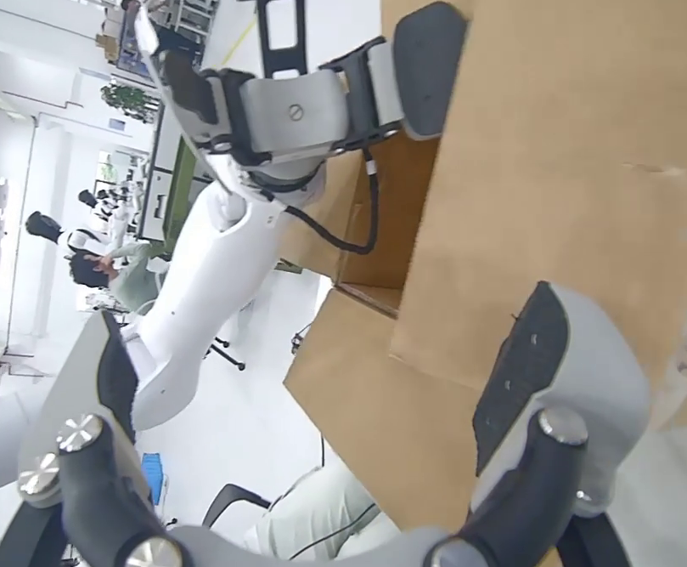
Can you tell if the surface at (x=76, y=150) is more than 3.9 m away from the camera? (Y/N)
Y
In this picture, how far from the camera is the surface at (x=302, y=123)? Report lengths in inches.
approx. 8.7 in
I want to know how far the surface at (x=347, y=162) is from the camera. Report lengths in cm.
approx. 43.9 cm
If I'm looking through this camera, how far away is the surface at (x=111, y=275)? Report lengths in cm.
approx. 253.8 cm
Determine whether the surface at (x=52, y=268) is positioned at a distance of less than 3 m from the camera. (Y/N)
N
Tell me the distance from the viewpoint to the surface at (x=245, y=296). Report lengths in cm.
approx. 36.9 cm
